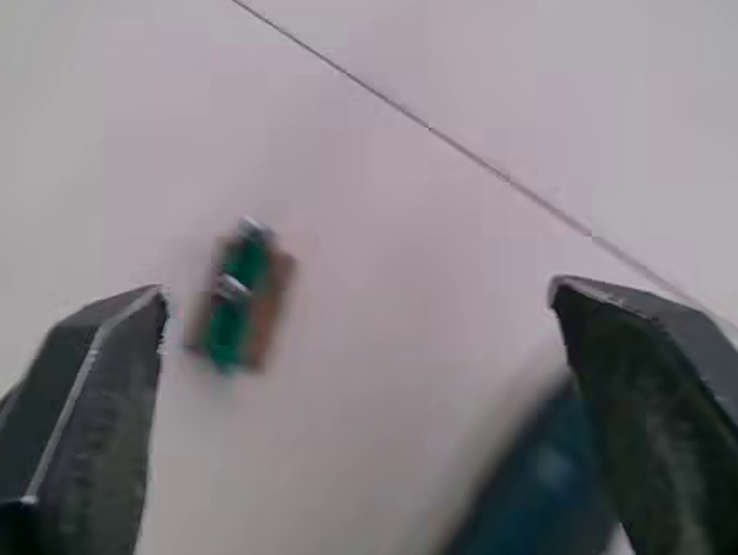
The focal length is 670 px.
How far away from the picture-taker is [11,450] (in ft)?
0.194

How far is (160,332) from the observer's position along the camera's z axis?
9.7cm

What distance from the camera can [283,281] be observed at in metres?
0.215

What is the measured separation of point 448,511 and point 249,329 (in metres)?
0.082

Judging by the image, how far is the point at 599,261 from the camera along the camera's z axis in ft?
0.762

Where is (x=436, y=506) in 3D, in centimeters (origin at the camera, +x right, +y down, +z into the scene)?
(2.0, 6.9, 20.3)

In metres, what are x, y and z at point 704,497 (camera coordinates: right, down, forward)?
(0.032, 0.021, 0.067)

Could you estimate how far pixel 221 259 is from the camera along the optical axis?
216 mm

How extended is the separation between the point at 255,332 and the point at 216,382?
0.063 feet

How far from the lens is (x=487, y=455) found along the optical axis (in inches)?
8.20

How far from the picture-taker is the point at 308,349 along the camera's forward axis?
211 millimetres

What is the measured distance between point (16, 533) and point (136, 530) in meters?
0.025

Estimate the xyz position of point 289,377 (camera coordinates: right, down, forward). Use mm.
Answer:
(-25, 31, 208)

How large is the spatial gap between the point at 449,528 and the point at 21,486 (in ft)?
0.544

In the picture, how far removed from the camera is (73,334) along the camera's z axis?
0.237ft

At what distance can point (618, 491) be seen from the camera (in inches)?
3.20

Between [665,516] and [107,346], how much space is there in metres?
0.063
